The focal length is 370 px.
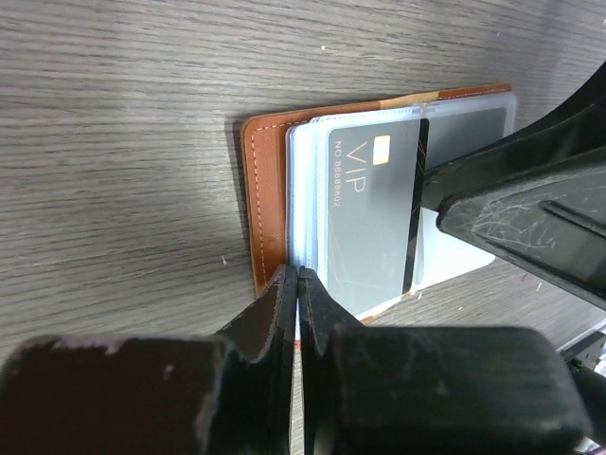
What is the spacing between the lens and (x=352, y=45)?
0.14 m

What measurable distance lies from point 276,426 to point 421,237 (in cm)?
13.1

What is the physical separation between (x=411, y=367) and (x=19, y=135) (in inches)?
4.30

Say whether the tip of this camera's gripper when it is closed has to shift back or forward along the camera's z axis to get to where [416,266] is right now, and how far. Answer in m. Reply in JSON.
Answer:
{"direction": "forward", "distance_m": 0.033}

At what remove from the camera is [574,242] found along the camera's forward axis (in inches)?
5.29

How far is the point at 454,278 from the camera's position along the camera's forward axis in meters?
0.23

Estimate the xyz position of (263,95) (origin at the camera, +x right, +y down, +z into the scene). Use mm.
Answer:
(-14, -46, 126)

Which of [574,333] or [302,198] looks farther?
[574,333]

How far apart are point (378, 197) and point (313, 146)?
0.128 ft

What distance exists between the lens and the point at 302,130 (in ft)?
0.41

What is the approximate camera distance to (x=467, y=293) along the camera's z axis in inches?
9.61

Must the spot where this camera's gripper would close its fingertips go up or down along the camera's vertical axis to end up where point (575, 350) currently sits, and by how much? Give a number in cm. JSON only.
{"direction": "down", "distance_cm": 11.4}

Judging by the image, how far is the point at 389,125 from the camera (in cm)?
14.4

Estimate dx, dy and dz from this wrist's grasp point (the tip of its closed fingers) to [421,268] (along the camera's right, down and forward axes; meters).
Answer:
(0.062, 0.001, 0.036)

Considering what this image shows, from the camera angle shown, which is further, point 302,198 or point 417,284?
point 417,284

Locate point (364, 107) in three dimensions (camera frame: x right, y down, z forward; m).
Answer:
(0.023, -0.046, 0.141)

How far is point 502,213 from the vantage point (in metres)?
0.13

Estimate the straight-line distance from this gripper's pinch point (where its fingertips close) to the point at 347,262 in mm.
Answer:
23

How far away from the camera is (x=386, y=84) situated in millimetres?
154

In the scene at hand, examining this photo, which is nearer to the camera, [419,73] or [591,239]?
[591,239]

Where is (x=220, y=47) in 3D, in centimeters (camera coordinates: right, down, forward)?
(-2.6, -5.6, 11.4)

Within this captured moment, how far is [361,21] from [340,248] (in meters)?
0.09

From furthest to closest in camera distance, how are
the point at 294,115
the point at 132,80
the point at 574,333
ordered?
the point at 574,333 → the point at 294,115 → the point at 132,80

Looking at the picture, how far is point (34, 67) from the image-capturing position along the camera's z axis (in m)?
0.09

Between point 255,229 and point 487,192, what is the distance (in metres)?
0.08

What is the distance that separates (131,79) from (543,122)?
0.560 ft

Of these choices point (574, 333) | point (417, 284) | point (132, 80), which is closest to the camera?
point (132, 80)
